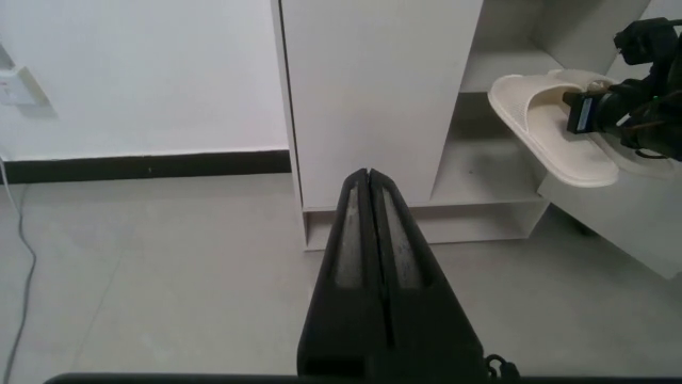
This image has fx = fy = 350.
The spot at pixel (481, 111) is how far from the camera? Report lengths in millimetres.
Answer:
749 mm
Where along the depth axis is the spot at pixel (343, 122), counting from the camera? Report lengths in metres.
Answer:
0.49 m
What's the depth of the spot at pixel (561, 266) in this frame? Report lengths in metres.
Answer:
0.71 m
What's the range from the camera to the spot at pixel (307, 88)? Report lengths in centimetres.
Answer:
45 cm
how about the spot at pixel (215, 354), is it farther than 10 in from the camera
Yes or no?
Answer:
Yes
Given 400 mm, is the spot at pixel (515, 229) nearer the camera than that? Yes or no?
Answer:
No
